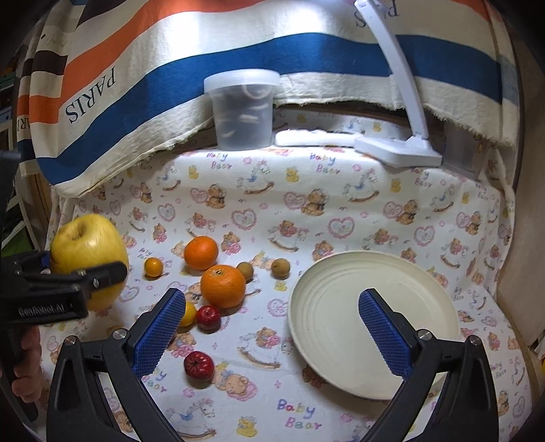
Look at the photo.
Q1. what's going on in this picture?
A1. a gripper is over a table covered in a bear-print cloth, with a cream plate, several small round fruit-like items, a lidded plastic tub and a white lamp.

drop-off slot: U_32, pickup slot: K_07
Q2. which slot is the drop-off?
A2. the drop-off slot is U_32.

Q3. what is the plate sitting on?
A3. the bear-print cloth

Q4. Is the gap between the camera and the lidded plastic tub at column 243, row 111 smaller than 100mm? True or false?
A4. False.

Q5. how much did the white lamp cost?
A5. i can't tell the lamp's price from a photo.

